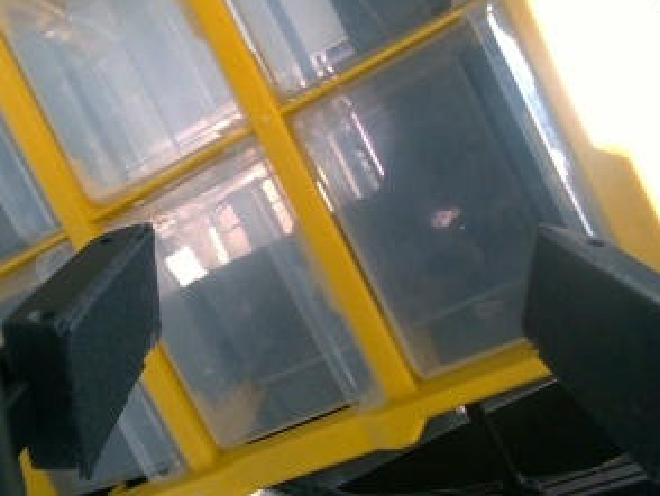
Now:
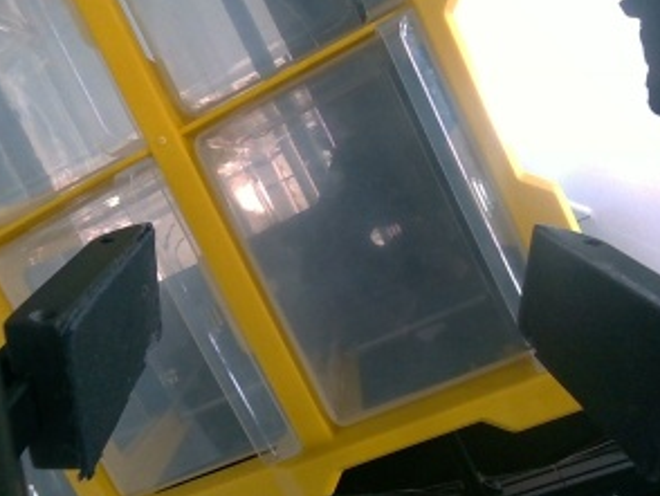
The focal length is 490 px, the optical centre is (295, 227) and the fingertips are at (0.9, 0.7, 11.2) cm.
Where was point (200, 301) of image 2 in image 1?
[299, 265]
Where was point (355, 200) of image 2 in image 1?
[442, 169]
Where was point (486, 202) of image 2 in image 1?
[567, 170]
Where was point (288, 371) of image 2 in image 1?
[376, 329]
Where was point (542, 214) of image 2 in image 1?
[618, 181]
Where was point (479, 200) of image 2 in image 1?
[560, 168]
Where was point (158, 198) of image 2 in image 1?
[260, 172]
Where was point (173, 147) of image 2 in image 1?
[274, 125]
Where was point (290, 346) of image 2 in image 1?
[379, 306]
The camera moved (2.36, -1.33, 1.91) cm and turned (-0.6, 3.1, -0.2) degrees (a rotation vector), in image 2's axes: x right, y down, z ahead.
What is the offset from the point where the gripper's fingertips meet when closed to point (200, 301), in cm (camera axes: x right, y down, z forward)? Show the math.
In image 1: (299, 265)
Lens distortion: small
Corrected for the turn = (299, 265) rotated by (0.6, -3.1, 0.2) degrees = (272, 260)
Shift in x = 272 − 200 = 72 px
Pixels from centre = 272 − 295 = -23 px
Depth = (focal length × move right − pixels from centre × move ahead) ÷ shift = (490 × 2.36 − (-23) × 1.91) ÷ 72 = (1156.4 − (-43.93)) ÷ 72 = 1200.33 ÷ 72 = 16.7 cm
Right of the camera = (x − centre x) × depth ÷ focal length = (200 − 295) × 16.7 ÷ 490 = -3.2 cm
Down from the camera = (y − centre y) × depth ÷ focal length = (301 − 227) × 16.7 ÷ 490 = 2.5 cm
Offset = (right, down, depth) − fingertips = (-3.2, 2.5, 16.7) − (0.9, 0.7, 11.2) = (-4.1, 1.8, 5.5) cm
Between the fingers? no
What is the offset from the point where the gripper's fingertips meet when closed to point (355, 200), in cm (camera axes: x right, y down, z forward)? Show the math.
In image 1: (442, 169)
Lens distortion: small
Corrected for the turn = (442, 169) rotated by (0.6, -3.1, 0.2) degrees = (414, 165)
Shift in x = 414 − 355 = 59 px
Pixels from centre = 414 − 295 = 119 px
Depth = (focal length × move right − pixels from centre × move ahead) ÷ shift = (490 × 2.36 − 119 × 1.91) ÷ 59 = (1156.4 − 227.29) ÷ 59 = 929.11 ÷ 59 = 15.7 cm
Right of the camera = (x − centre x) × depth ÷ focal length = (355 − 295) × 15.7 ÷ 490 = 1.9 cm
Down from the camera = (y − centre y) × depth ÷ focal length = (200 − 227) × 15.7 ÷ 490 = -0.9 cm
Offset = (right, down, depth) − fingertips = (1.9, -0.9, 15.7) − (0.9, 0.7, 11.2) = (1.0, -1.6, 4.5) cm
Between the fingers? no
